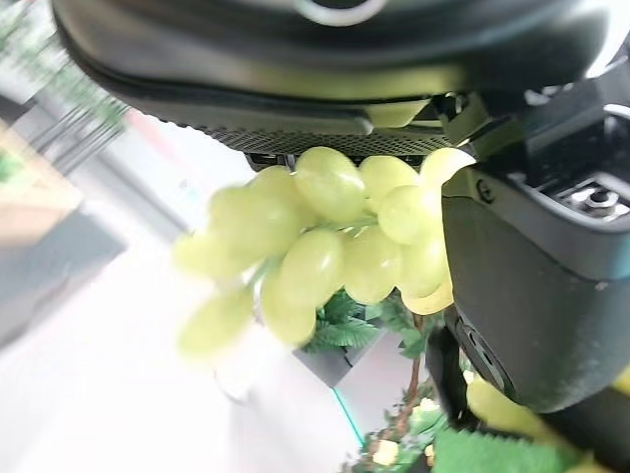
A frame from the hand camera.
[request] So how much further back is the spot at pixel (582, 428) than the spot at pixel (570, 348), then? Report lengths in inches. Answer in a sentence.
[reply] The extra depth of the spot at pixel (582, 428) over the spot at pixel (570, 348) is 1.7 in.
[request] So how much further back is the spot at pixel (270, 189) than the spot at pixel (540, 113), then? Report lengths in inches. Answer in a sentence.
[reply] The extra depth of the spot at pixel (270, 189) over the spot at pixel (540, 113) is 2.3 in.
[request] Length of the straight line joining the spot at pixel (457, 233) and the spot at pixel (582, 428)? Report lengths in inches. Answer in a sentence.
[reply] The spot at pixel (582, 428) lies at a distance from the spot at pixel (457, 233) of about 3.8 in.
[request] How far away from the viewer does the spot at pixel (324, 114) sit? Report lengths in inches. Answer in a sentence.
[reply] The distance from the camera to the spot at pixel (324, 114) comes out to 2.4 in.
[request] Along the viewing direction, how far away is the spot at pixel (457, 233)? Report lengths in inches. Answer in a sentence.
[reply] The z-distance from the camera to the spot at pixel (457, 233) is 3.0 in.
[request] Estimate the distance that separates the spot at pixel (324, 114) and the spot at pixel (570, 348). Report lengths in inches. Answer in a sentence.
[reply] From the spot at pixel (324, 114) to the spot at pixel (570, 348) it is 2.7 in.
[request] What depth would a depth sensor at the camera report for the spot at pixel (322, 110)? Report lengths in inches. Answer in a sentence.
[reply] Looking through the camera, the spot at pixel (322, 110) is about 2.4 in away.
